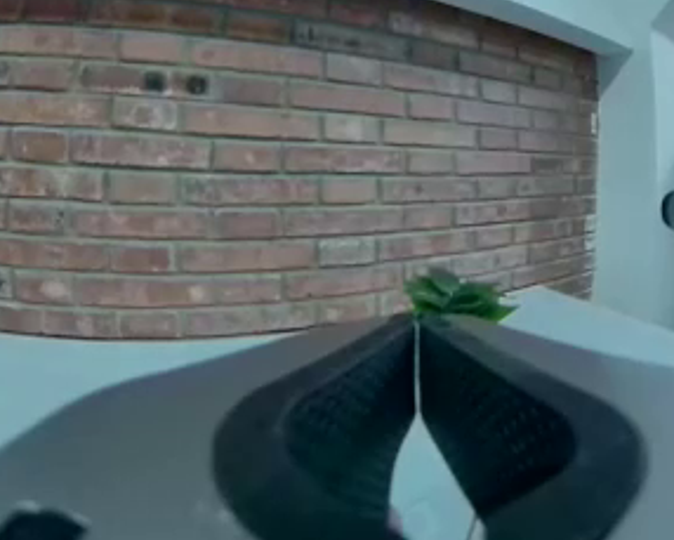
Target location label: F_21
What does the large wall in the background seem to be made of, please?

Reddish bricks with mortar

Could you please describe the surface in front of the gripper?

It is a plain, pale, flat surface that looks like a tabletop or counter.

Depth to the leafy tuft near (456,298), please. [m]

0.481 meters

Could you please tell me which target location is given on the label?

F_21

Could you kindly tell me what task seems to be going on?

The gripper seems to be reaching toward or handling the green leafy item, though the exact task is unclear.

